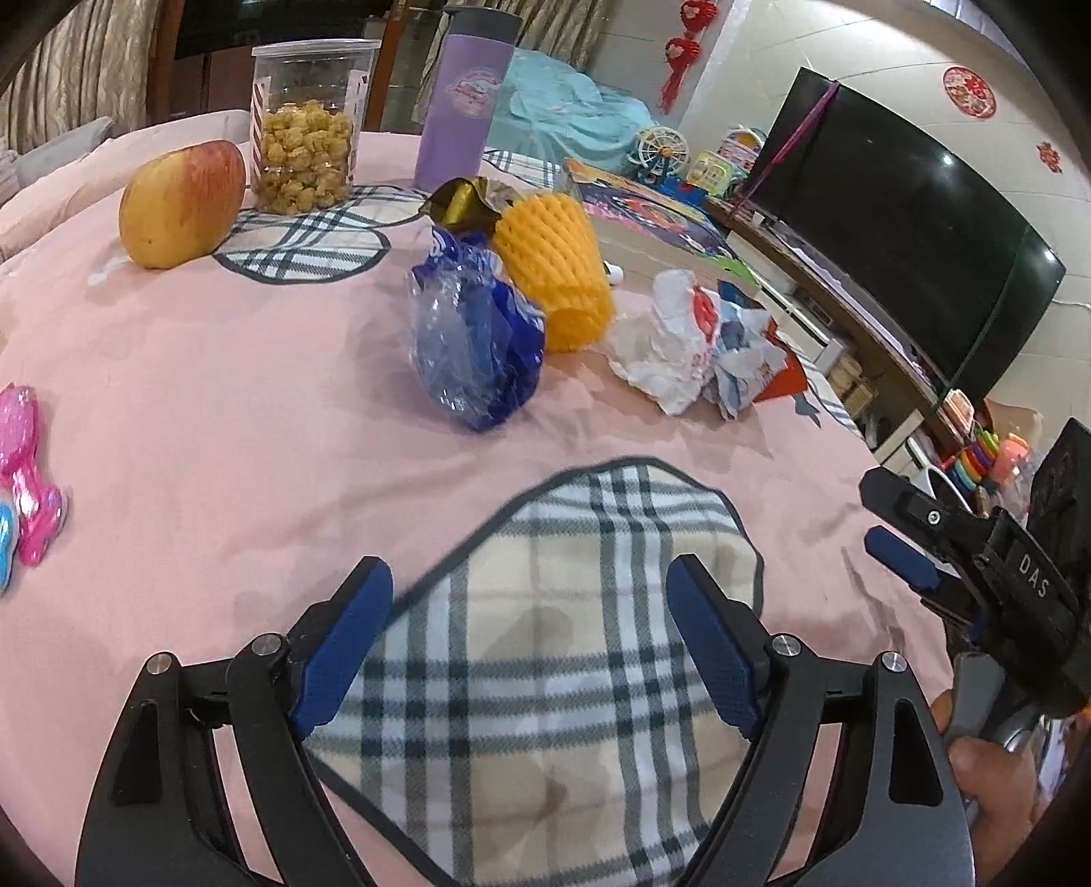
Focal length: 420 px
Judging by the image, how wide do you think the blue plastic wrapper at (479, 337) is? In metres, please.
0.048

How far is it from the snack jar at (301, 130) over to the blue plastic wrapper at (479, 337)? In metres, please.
0.254

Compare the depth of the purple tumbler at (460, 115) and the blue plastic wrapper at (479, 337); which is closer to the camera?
blue plastic wrapper

